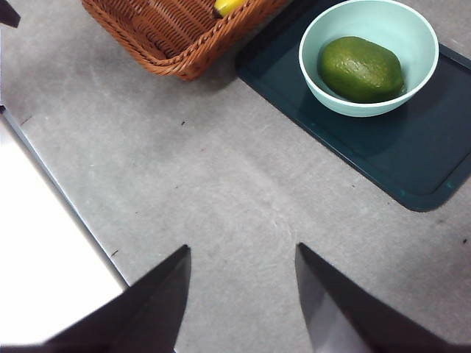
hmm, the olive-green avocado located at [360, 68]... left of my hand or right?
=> right
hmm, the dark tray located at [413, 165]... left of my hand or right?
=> right
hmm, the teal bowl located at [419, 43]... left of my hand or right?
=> right
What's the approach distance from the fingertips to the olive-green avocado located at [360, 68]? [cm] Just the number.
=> 21.6
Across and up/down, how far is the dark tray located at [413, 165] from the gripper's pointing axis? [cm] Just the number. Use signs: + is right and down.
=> (16.1, 3.3)
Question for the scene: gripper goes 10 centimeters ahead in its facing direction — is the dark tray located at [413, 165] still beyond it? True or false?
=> True.
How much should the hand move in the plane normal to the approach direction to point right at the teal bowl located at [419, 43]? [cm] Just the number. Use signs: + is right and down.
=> (16.5, -7.4)
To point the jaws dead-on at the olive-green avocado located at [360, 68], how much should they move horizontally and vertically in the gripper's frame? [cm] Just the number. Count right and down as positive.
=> (10.8, -5.3)
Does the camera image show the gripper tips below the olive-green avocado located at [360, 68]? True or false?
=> True.
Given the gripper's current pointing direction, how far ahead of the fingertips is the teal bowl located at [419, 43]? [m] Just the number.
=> 0.229
